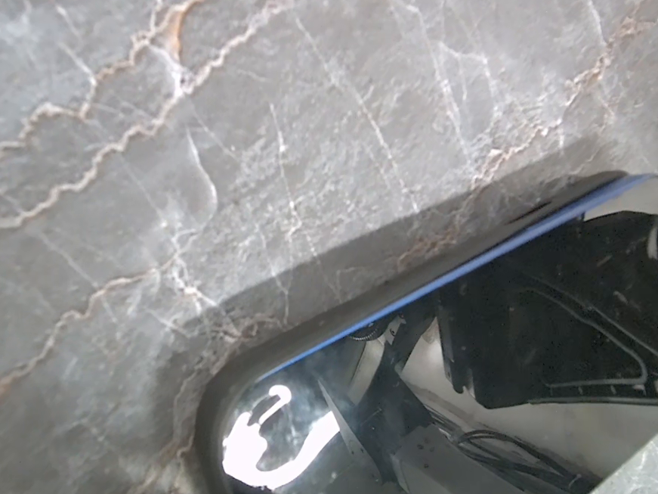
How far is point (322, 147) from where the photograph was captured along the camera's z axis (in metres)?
0.108

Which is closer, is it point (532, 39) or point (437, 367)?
point (437, 367)

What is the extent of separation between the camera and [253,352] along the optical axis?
0.097 meters

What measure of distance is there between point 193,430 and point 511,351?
0.251 ft

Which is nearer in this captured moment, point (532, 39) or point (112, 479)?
point (112, 479)

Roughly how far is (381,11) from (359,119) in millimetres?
24

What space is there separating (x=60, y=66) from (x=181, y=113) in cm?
2.1

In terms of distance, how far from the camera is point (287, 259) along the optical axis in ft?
0.339

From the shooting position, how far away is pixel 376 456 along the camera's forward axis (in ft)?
0.338

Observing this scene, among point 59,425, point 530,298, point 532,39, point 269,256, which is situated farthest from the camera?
point 532,39

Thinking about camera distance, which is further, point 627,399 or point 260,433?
point 627,399

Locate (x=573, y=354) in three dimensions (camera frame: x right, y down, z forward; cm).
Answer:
(6.2, 2.6, 13.9)

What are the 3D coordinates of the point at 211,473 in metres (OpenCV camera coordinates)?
(-0.021, 0.038, 0.088)

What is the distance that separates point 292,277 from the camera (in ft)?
0.341

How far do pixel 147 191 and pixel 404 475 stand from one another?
0.075 m

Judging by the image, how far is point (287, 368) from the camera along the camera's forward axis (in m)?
0.092

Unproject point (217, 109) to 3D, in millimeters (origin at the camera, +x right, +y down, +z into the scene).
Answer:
(-21, -24, 94)

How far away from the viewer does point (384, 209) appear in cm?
11.9

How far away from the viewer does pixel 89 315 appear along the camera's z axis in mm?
80

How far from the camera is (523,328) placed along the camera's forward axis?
0.128 metres

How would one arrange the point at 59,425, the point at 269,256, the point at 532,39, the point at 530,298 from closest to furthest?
the point at 59,425, the point at 269,256, the point at 530,298, the point at 532,39

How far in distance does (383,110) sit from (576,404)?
88 millimetres

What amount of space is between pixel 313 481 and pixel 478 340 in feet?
0.160
